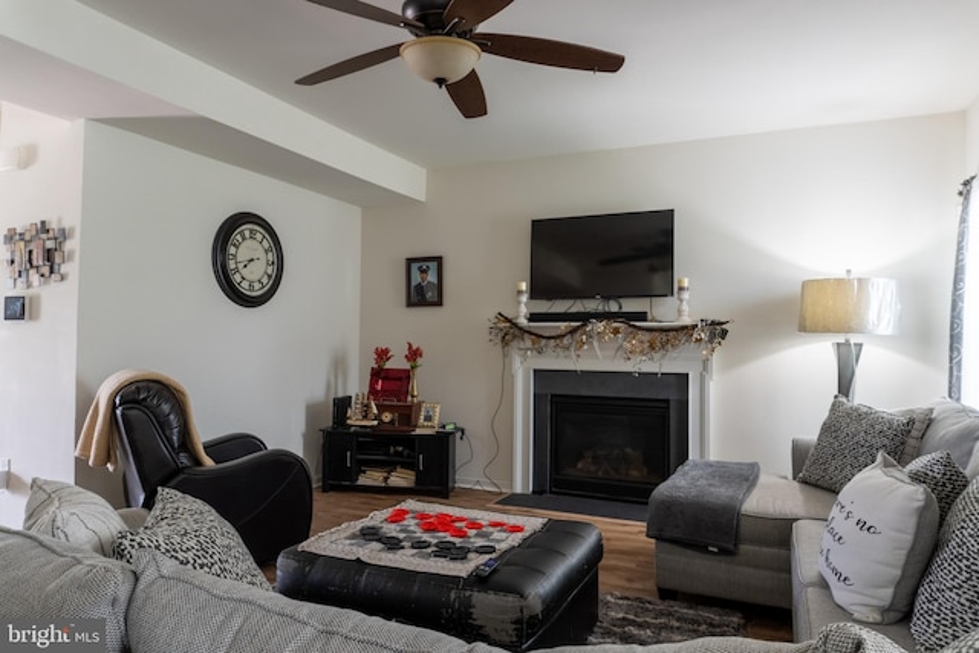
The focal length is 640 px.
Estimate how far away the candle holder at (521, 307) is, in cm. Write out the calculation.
Opposite edges: (522, 290), (522, 324)
Physical size ≈ 25.1 cm
Size in pixels = 324 - 290 = 34 px
Depth = focal length × physical size / size in pixels = 640 × 25.1 / 34 = 472.5 cm
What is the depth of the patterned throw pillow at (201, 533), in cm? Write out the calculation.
Opposite edges: (113, 554), (272, 586)
Physical size ≈ 30.9 cm
Size in pixels = √((272 - 113)² + (586 - 554)²) = 162 px
Depth = focal length × physical size / size in pixels = 640 × 30.9 / 162 = 122.1 cm
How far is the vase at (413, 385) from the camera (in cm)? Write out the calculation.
Opposite edges: (414, 367), (414, 402)
Physical size ≈ 26.7 cm
Size in pixels = 402 - 367 = 35 px
Depth = focal length × physical size / size in pixels = 640 × 26.7 / 35 = 488.2 cm
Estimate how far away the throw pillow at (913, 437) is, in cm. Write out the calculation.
Opposite edges: (904, 409), (904, 466)
Physical size ≈ 24.7 cm
Size in pixels = 466 - 409 = 57 px
Depth = focal length × physical size / size in pixels = 640 × 24.7 / 57 = 277.3 cm
